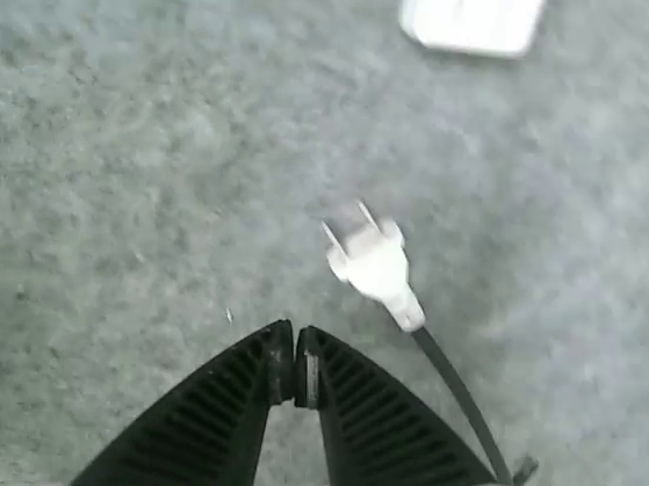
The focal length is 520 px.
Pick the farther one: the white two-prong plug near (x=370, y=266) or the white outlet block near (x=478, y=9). The white two-prong plug.
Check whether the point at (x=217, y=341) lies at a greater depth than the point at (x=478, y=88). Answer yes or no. Yes.
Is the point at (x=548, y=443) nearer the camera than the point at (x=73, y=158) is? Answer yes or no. No.
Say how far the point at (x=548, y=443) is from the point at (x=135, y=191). 19.4 cm.
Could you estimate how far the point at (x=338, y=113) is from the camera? 15.3 cm.
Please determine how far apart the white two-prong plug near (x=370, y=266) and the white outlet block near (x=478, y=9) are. 8.1 cm.
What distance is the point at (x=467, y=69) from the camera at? 15.3 cm.
